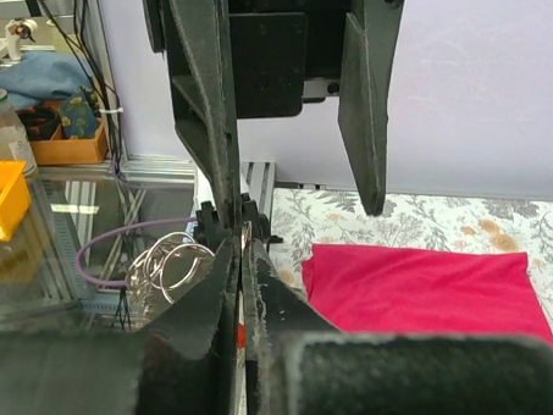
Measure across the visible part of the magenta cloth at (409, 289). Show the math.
Physical size ≈ 30.4 cm
Edges: (304, 280), (538, 301)
Size in pixels = √((538 - 304)² + (301 - 280)²) = 235 px
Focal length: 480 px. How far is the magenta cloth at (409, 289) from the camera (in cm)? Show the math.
Depth = focal length × physical size / size in pixels = 480 × 30.4 / 235 = 62.1 cm
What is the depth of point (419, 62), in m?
0.759
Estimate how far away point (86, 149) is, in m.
0.886
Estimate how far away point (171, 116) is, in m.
0.869
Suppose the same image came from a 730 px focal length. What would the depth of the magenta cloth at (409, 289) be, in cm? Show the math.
Depth = focal length × physical size / size in pixels = 730 × 30.4 / 235 = 94.4 cm
